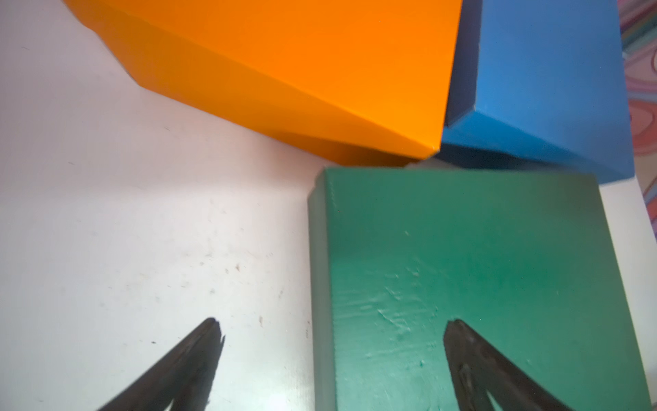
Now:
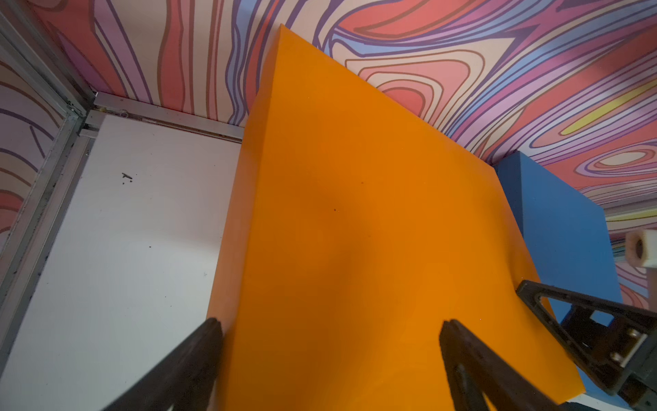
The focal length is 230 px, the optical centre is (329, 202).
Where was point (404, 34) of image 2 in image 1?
out of view
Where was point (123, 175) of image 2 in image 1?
out of view
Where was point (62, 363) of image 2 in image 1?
out of view
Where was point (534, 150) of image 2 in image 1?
out of view
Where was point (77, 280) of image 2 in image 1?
out of view
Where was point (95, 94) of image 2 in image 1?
out of view
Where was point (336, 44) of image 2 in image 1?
out of view
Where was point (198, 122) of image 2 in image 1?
out of view
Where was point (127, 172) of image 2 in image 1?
out of view
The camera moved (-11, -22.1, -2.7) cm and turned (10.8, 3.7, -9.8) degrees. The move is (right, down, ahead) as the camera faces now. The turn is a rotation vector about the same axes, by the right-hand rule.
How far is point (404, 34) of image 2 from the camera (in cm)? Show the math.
Match in image 1: out of view, so can't triangulate
Depth by eye ~ 25.8 cm
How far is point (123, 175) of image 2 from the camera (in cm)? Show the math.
Match in image 1: out of view, so can't triangulate
Depth by eye ~ 30.0 cm
